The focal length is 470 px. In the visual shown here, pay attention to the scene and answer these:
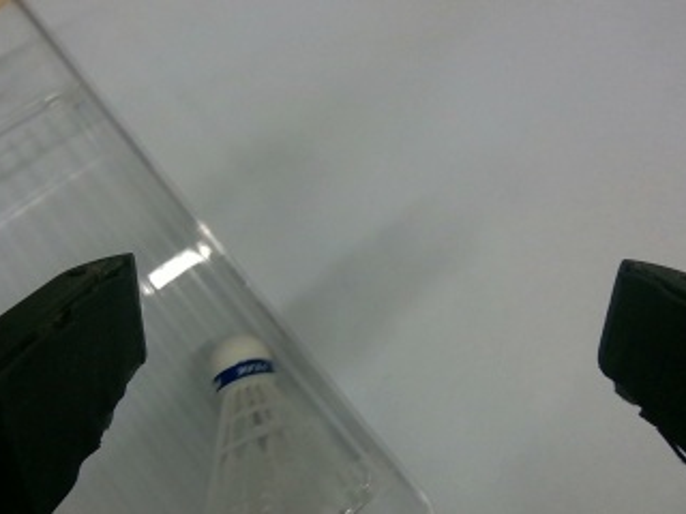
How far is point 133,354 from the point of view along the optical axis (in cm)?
8.5

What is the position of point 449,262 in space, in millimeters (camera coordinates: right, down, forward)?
(53, 3, 235)

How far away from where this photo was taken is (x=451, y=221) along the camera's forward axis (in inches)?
9.51

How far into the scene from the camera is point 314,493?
0.20 metres

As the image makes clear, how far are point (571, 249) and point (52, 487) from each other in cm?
24.5

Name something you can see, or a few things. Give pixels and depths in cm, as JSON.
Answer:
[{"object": "tray", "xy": [1, 183], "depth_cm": 21.8}, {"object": "white shuttlecock", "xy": [243, 427], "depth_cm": 20.1}]

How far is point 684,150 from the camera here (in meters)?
0.27

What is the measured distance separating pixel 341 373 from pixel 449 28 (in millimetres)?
209

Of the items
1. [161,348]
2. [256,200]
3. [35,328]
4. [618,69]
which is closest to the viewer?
[35,328]

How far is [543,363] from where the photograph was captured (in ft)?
0.74

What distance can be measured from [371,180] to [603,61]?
167 mm

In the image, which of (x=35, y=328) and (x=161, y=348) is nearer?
(x=35, y=328)

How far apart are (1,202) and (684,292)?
0.861 ft

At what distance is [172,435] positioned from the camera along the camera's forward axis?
0.648 feet

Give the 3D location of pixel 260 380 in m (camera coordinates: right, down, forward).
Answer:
(-0.037, 0.056, 0.208)

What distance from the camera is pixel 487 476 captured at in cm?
20.8

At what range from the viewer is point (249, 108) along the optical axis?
0.24m

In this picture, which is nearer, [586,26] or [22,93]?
[22,93]
